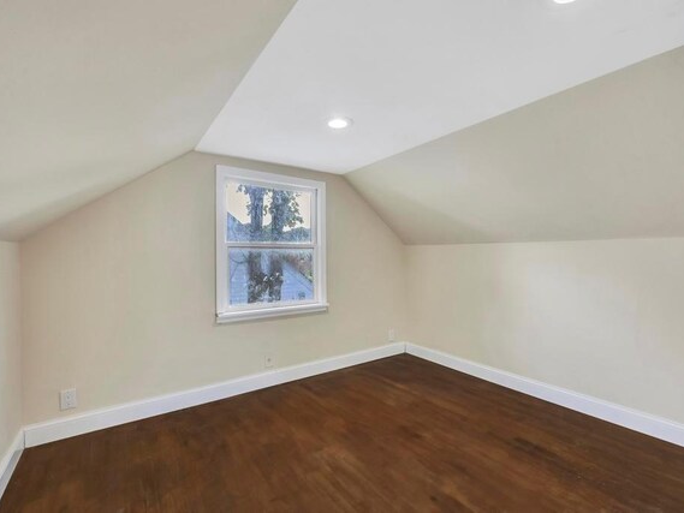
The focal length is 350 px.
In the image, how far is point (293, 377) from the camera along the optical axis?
11.1 feet

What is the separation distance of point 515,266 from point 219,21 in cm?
306

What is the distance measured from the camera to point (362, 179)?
3.60 metres

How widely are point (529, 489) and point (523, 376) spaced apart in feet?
4.73

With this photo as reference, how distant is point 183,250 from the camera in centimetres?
285

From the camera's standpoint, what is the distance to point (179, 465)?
2076 millimetres

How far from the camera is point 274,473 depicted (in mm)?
2011

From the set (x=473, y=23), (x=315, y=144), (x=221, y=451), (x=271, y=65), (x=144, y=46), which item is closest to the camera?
(x=144, y=46)

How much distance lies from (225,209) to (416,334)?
8.51 ft

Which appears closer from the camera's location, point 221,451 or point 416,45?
point 416,45

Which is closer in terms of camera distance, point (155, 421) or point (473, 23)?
point (473, 23)

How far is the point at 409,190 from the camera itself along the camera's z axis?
3.34m

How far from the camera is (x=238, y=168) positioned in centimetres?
310

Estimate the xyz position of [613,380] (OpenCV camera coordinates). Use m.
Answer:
(1.98, 0.90, 2.62)

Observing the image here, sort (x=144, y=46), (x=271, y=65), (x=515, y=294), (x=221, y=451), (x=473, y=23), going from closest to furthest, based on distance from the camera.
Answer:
(x=144, y=46) → (x=473, y=23) → (x=271, y=65) → (x=221, y=451) → (x=515, y=294)

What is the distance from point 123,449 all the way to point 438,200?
3.05m

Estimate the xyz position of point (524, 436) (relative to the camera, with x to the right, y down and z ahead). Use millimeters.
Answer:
(1226, 1211, 2397)

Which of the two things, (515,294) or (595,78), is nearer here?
(595,78)

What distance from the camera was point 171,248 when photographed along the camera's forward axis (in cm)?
279

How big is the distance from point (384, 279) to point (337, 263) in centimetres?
70

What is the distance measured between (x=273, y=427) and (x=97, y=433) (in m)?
1.21

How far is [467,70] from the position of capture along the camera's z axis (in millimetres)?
1669

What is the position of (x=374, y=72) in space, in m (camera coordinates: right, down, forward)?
(0.15, -0.88, 1.69)
